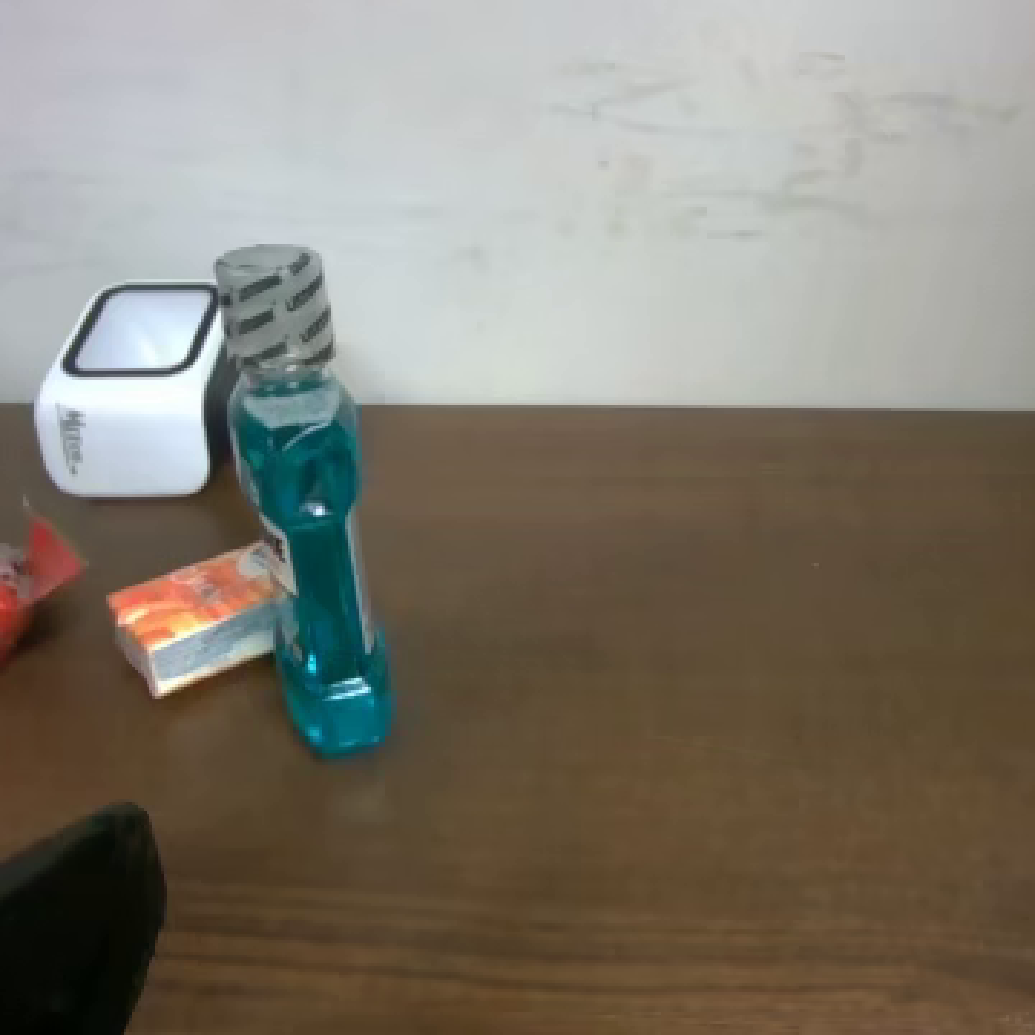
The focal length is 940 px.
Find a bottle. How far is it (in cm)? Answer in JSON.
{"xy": [291, 406], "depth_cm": 28.0}
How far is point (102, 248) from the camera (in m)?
0.590
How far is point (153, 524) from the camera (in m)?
0.490
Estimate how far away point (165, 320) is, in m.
0.532
